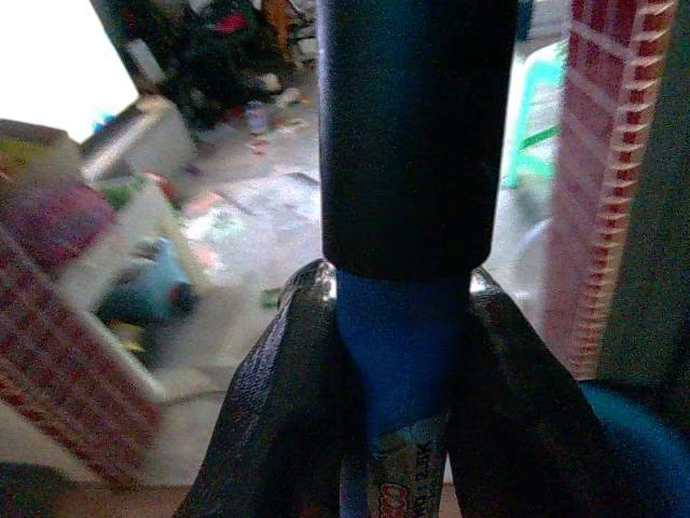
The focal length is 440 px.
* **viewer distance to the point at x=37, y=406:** 72.5 centimetres.
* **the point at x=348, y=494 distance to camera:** 8.0 centimetres.
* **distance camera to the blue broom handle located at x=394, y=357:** 6.4 centimetres.
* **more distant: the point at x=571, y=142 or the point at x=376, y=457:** The point at x=571, y=142.
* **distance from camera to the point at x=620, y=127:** 39.9 centimetres.
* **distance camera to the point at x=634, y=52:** 36.0 centimetres.
